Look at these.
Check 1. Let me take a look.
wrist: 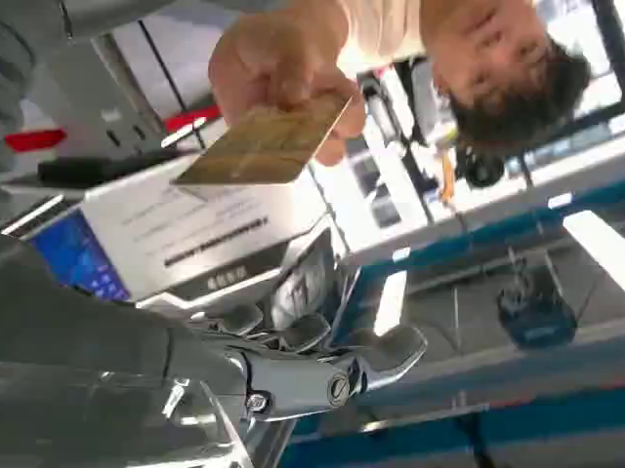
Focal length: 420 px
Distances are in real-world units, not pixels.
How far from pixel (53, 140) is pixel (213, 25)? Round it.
2.4 m
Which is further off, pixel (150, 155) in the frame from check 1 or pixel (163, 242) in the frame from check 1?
pixel (163, 242) in the frame from check 1
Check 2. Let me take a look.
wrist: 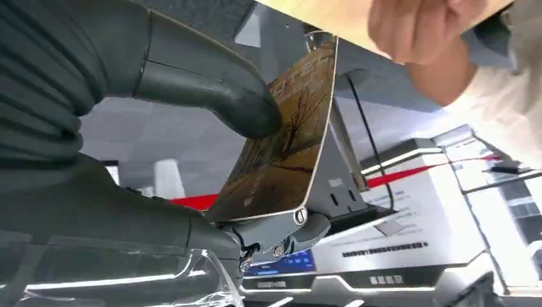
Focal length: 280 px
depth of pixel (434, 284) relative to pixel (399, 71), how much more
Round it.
1.8 m
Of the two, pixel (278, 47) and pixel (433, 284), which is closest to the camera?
pixel (278, 47)
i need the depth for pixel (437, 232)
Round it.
4.2 m
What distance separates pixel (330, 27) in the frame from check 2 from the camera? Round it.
0.4 m
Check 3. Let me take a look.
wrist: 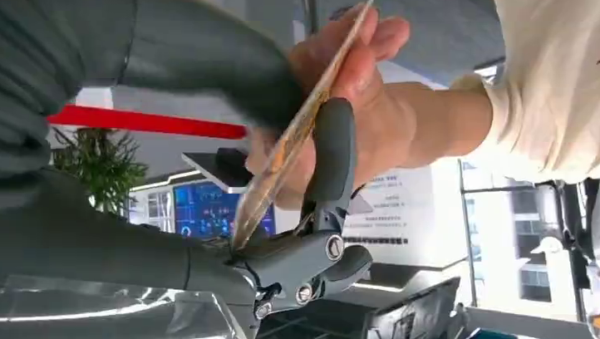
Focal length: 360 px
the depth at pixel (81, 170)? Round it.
2.5 m
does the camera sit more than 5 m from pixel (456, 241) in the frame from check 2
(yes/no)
no
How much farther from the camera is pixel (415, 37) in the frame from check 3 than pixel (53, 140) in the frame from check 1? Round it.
1.5 m
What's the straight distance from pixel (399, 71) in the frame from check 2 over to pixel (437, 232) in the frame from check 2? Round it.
3.1 m
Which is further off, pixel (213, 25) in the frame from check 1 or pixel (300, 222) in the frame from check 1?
pixel (300, 222) in the frame from check 1
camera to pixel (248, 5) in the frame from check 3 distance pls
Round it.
1.2 m
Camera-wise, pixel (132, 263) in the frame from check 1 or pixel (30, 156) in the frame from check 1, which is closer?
pixel (30, 156) in the frame from check 1
